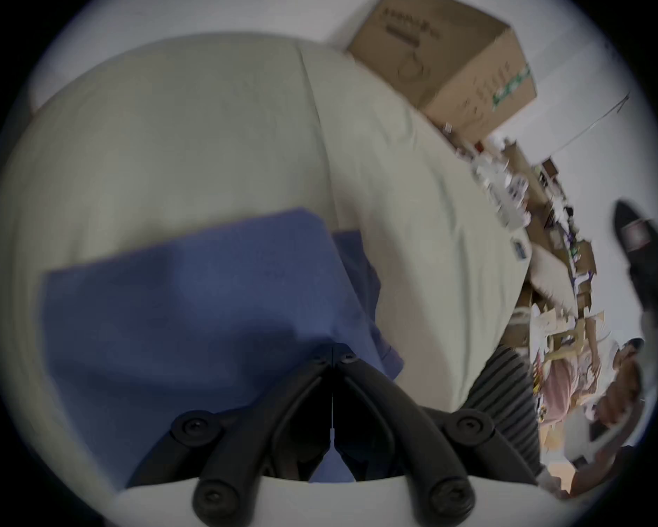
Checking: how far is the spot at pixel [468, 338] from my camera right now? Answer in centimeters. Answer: Roughly 19.7 cm from the viewpoint.
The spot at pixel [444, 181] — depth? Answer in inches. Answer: Estimated at 12.0 in.
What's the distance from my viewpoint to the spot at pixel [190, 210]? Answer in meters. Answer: Looks like 0.122 m.
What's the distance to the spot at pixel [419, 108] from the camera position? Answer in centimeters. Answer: That's 45.3 cm.
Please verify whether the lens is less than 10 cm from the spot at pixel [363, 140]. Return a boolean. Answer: False
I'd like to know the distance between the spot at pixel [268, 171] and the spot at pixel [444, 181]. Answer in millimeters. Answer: Approximately 308 mm.
